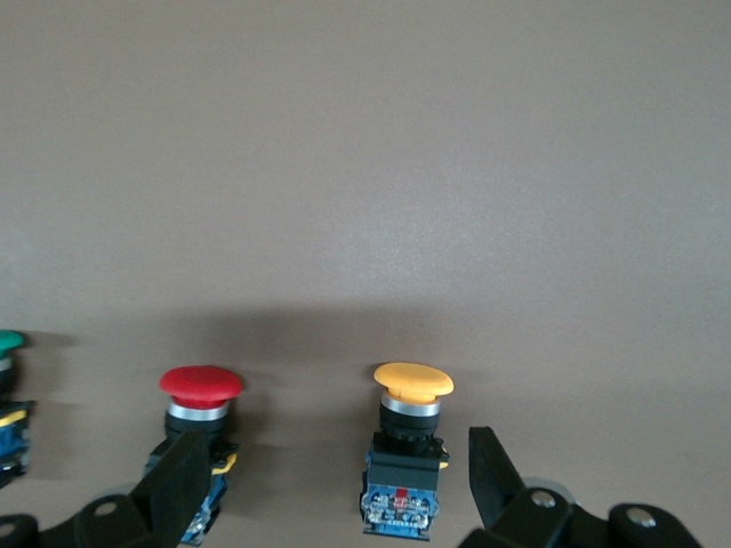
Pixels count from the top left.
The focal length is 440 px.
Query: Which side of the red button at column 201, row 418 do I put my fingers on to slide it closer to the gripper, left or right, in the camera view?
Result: left
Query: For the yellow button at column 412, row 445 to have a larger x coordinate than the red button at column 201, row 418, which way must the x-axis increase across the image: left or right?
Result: right
